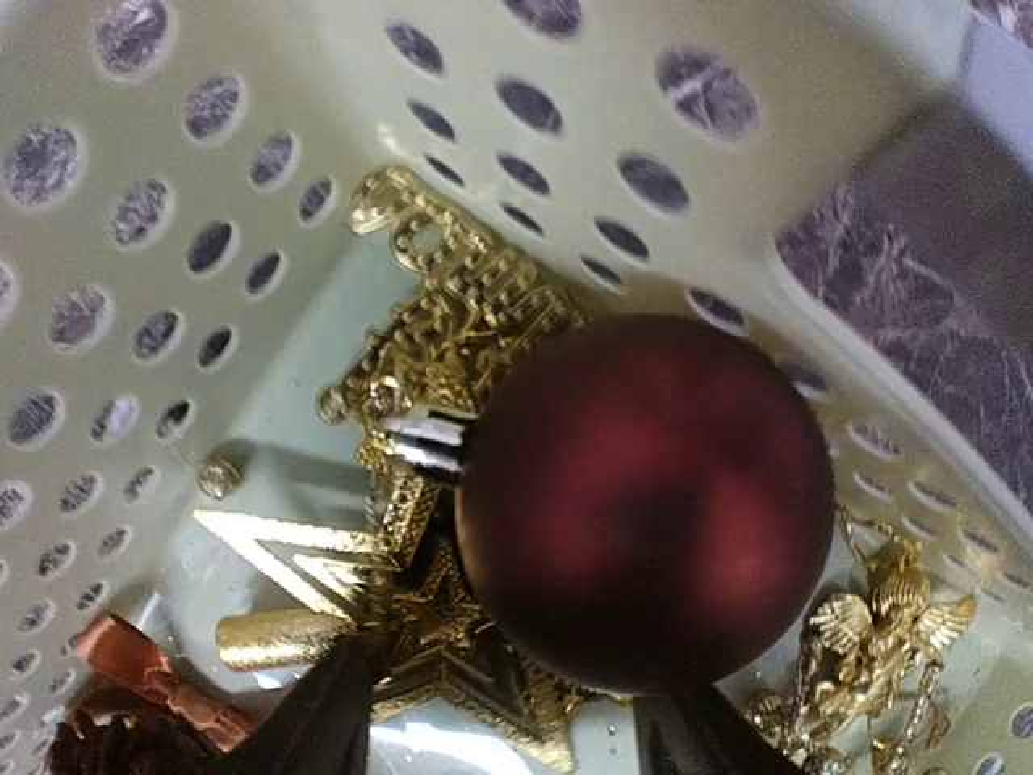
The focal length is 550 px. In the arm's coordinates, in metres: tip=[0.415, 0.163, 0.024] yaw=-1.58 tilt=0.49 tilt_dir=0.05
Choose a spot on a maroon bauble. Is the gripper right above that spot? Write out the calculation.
Maroon bauble: pixel (648, 517)
Spot straight below the gripper: (504, 662)
Error right in the image ~ 0.018 m
Error up in the image ~ 0.037 m
Image right, in the arm's axes = (cos(yaw), sin(yaw)) = (cos(-1.58), sin(-1.58)) = (-0.009, -1.000)
Image up, in the arm's axes = (-sin(yaw), cos(yaw)) = (1.000, -0.009)
Move = error right * image right + error up * image up = 0.018 * (-0.009, -1.000) + 0.037 * (1.000, -0.009) = (0.037, -0.018) m
New position = tip + move = (0.415, 0.163) + (0.037, -0.018) = (0.452, 0.145) m
Length of the move = sqrt(0.037**2 + (-0.018)**2) = 0.041 m
Lined up (within 0.02 m)? 0.041 >= 0.02, so no
